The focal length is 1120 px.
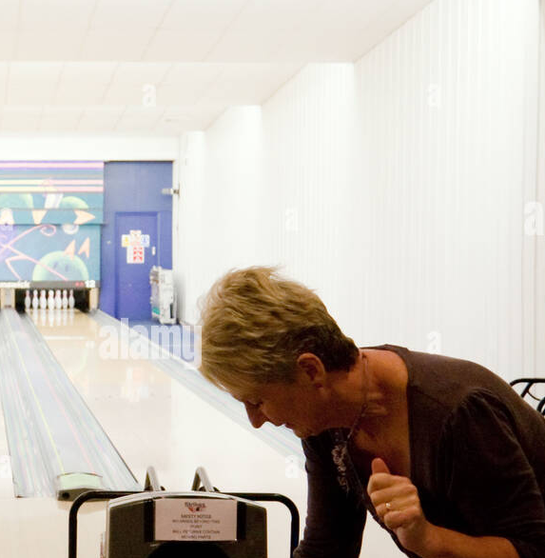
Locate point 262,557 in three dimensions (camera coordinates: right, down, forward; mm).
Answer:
(-23, 660, 2636)

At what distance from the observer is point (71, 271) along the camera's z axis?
51.3 feet

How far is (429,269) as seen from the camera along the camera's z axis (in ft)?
22.8

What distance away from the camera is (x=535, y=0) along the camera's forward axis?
19.0 ft

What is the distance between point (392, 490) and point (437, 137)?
5.65 metres

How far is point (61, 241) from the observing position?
15.5 metres

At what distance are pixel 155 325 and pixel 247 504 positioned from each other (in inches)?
492

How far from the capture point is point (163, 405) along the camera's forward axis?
25.6 feet

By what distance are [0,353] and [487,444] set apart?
32.6 feet

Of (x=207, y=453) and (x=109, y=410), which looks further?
(x=109, y=410)

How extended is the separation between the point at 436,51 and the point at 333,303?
2.57m

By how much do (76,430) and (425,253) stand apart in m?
2.38

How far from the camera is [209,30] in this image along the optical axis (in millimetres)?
7052

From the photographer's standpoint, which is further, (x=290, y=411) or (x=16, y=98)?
(x=16, y=98)

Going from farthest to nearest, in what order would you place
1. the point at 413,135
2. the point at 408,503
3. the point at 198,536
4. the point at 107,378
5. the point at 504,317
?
the point at 107,378
the point at 413,135
the point at 504,317
the point at 198,536
the point at 408,503

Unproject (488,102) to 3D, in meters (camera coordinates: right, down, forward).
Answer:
(1.12, -0.92, 6.21)

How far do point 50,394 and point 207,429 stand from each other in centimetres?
182

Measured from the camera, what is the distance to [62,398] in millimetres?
8040

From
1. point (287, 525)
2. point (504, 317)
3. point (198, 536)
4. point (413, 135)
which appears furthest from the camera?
point (413, 135)

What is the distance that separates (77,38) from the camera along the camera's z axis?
23.3 ft

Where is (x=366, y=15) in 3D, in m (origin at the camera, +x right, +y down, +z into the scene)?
(0.54, -1.54, 6.92)

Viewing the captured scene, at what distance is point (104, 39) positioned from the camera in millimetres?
7144

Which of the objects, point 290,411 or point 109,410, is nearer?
point 290,411
